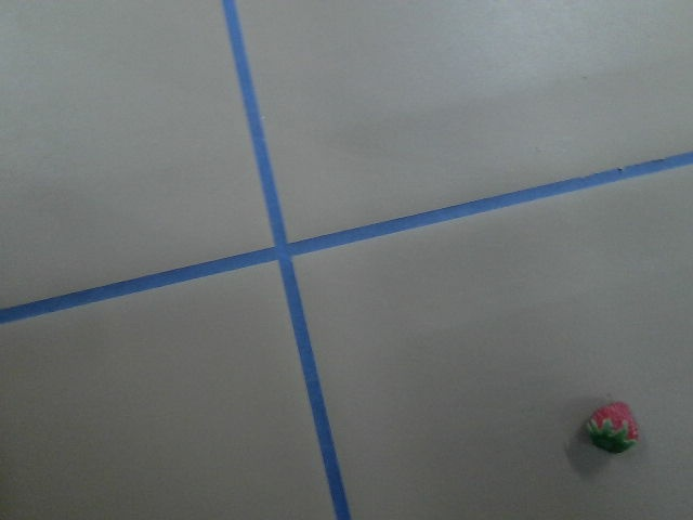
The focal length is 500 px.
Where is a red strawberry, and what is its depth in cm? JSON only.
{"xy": [612, 427], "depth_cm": 33.7}
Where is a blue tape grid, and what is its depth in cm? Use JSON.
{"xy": [285, 249], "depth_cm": 36.3}
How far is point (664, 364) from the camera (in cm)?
37.3
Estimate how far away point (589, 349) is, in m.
0.370
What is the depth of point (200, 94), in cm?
37.2
